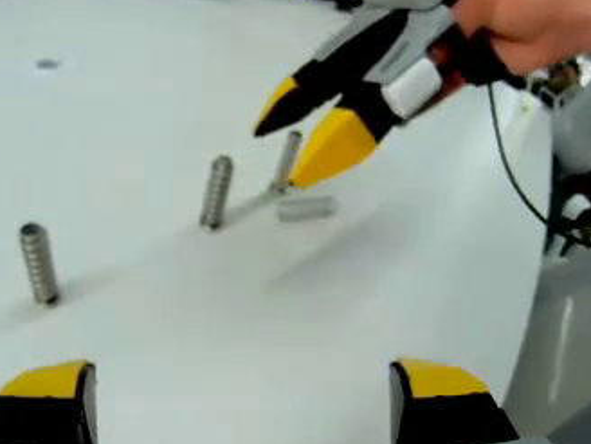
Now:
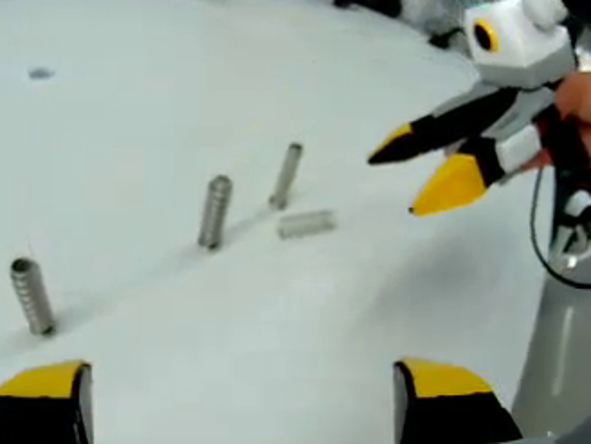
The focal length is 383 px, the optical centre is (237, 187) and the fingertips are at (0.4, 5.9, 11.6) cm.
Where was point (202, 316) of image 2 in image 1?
[204, 293]
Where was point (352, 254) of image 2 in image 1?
[351, 241]
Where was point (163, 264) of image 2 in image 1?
[165, 242]
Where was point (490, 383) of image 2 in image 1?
[486, 383]
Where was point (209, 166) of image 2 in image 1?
[211, 152]
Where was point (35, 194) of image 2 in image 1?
[40, 173]
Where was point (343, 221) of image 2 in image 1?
[342, 207]
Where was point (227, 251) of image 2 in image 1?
[229, 232]
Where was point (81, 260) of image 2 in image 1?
[86, 236]
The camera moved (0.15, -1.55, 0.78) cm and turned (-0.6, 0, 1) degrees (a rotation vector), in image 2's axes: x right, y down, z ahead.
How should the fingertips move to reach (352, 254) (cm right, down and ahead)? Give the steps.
Same point in image 1: (351, 241)
Lens distortion: too large to triangulate
Depth ≈ 28.9 cm
Right of the camera ≈ 9.1 cm
Down from the camera ≈ 5.3 cm
Offset = (right, down, depth) - fingertips = (9.1, 5.3, 28.9) - (0.4, 5.9, 11.6) = (8.7, -0.6, 17.3) cm
Between the fingers? no
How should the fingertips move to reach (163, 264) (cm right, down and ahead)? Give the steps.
Same point in image 1: (165, 242)
Lens distortion: small
Corrected for the turn = (165, 242) rotated by (0.6, 0, -1) degrees = (166, 239)
Disparity in y = 239 - 264 = -25 px
Pixels from centre = 239 - 187 = 52 px
Depth = (focal length * move down - pixels from centre * move ahead) / disparity = (383 * (-1.55) - 52 * 0.78) / (-25) = (-593.65 - 40.56) / (-25) = -634.21 / (-25) = 25.4 cm
Right of the camera = (x - centre x) * depth / focal length = (163 - 237) * 25.4 / 383 = -4.9 cm
Down from the camera = (y - centre y) * depth / focal length = (264 - 187) * 25.4 / 383 = 5.1 cm
Offset = (right, down, depth) - fingertips = (-4.9, 5.1, 25.4) - (0.4, 5.9, 11.6) = (-5.3, -0.8, 13.8) cm
Between the fingers? no
